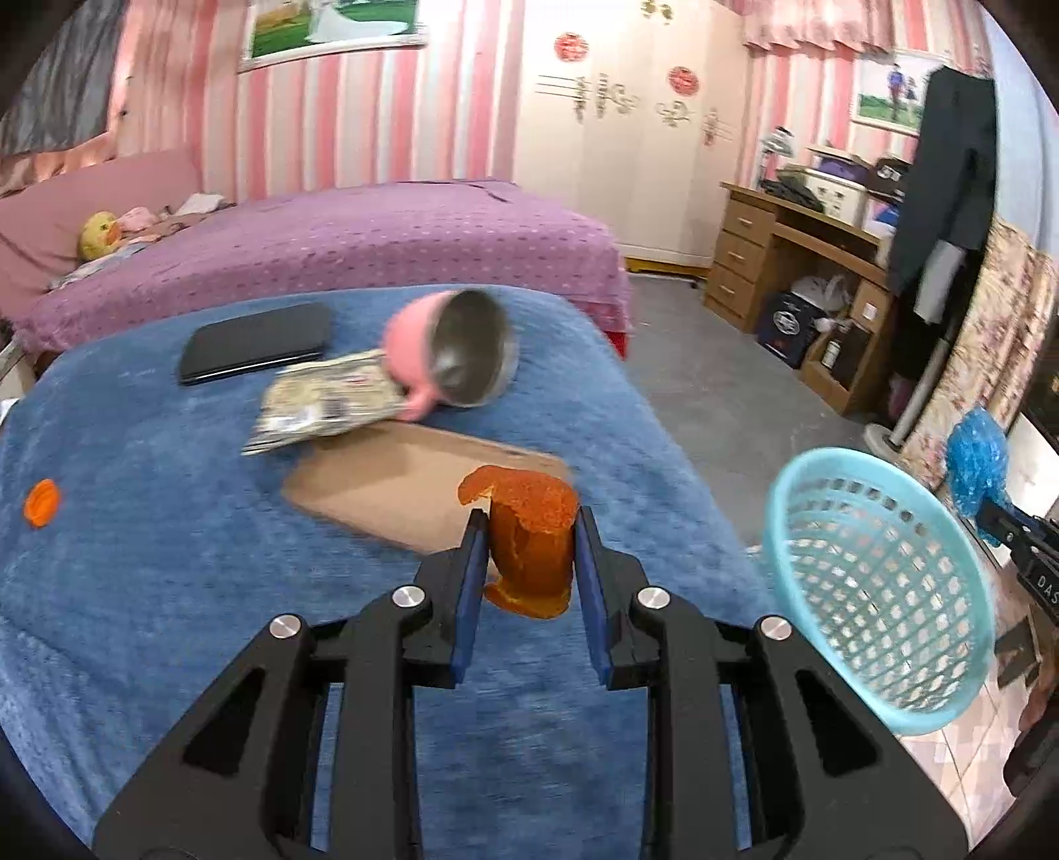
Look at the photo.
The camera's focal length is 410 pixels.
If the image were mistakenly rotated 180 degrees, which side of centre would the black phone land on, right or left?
Right
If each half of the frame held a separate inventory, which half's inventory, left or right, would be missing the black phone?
Right
